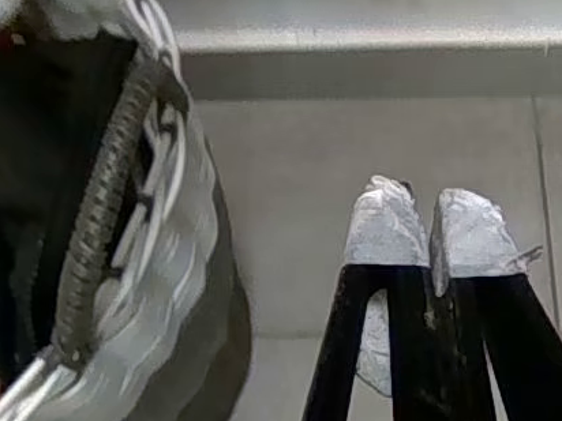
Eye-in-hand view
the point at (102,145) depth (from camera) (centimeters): 40
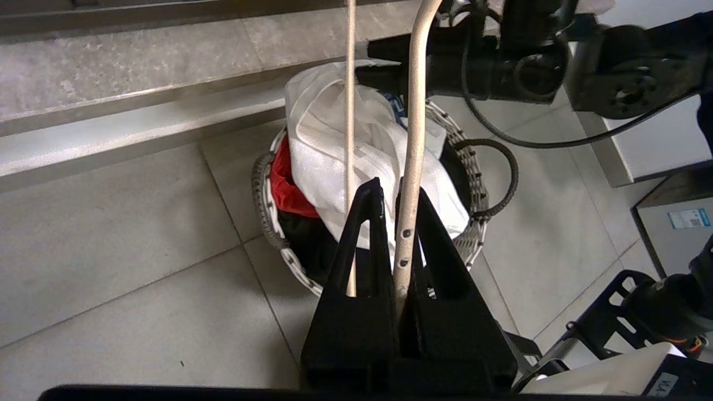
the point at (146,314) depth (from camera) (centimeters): 66
